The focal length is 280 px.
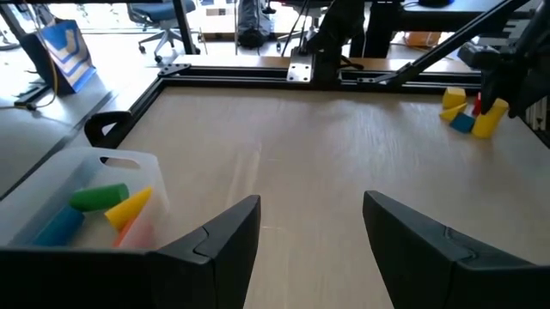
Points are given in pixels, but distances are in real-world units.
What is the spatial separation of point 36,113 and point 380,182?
2.699m

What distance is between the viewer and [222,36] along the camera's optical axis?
307.9 centimetres

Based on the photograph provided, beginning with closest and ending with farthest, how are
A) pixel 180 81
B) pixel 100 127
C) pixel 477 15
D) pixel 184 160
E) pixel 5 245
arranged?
pixel 5 245
pixel 184 160
pixel 100 127
pixel 180 81
pixel 477 15

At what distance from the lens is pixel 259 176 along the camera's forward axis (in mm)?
417

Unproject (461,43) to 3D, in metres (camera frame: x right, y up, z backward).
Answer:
(0.330, 0.205, -0.495)

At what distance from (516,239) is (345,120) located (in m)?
0.295

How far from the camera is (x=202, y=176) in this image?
16.54 inches

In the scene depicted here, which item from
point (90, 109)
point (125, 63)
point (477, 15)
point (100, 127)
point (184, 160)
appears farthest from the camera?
point (125, 63)

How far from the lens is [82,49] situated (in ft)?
8.192

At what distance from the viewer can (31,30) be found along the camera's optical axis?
86.28 inches

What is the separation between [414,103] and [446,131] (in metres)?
0.094

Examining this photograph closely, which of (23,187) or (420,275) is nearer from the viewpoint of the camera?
(420,275)

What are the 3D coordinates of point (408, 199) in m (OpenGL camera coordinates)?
(0.179, -0.058, -0.378)

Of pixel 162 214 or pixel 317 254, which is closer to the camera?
pixel 317 254

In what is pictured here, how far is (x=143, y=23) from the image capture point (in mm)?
2689

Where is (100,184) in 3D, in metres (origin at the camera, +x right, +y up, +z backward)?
(-0.234, -0.036, -0.366)

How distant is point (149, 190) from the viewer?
35.3 cm

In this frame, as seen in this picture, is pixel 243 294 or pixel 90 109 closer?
pixel 243 294

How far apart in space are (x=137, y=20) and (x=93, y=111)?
43.77 inches

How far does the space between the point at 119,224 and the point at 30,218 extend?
9.2 cm

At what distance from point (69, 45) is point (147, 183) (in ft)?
9.014

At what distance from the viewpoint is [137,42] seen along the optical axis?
308.9 cm

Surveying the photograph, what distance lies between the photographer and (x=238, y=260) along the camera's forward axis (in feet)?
0.238
